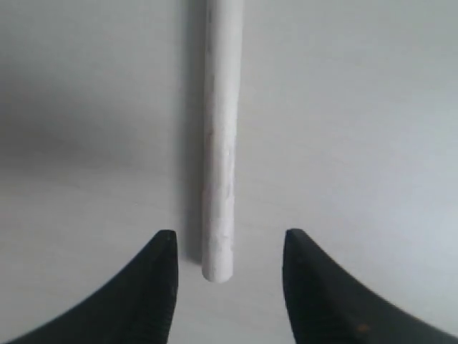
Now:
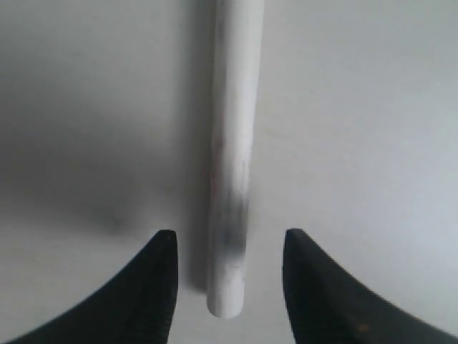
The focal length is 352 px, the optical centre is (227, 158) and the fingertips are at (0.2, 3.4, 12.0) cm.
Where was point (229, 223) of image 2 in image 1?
[220, 201]
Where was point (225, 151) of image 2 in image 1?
[213, 140]
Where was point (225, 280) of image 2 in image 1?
[217, 248]
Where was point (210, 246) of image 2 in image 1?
[204, 221]
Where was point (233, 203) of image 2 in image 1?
[222, 184]
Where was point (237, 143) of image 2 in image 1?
[223, 134]
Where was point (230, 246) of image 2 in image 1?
[220, 220]
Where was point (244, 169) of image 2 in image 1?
[232, 154]
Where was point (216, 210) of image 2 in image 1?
[208, 189]
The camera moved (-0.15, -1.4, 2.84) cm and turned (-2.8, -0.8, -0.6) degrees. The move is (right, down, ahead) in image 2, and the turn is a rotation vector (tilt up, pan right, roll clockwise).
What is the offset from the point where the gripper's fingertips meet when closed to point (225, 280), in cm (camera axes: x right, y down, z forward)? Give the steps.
Match in image 1: (217, 248)
Lens distortion: small
With the camera's turn undone = (217, 248) rotated by (2.8, 0.8, 0.6) degrees = (221, 230)
Parallax in y = 230 - 280 = -50 px
Pixels from centre = 230 - 158 = 72 px
Depth = (focal length * move down - pixels from centre * move ahead) / parallax = (352 * (-1.4) - 72 * 2.84) / (-50) = (-492.8 - 204.48) / (-50) = -697.28 / (-50) = 13.9 cm
Right of the camera = (x - centre x) * depth / focal length = (225 - 227) * 13.9 / 352 = -0.1 cm
Down from the camera = (y - centre y) * depth / focal length = (280 - 158) * 13.9 / 352 = 4.8 cm
Offset = (right, down, depth) - fingertips = (-0.1, 4.8, 13.9) - (0.2, 3.4, 12.0) = (-0.3, 1.4, 1.9) cm
Is that point where the fingertips would close? no
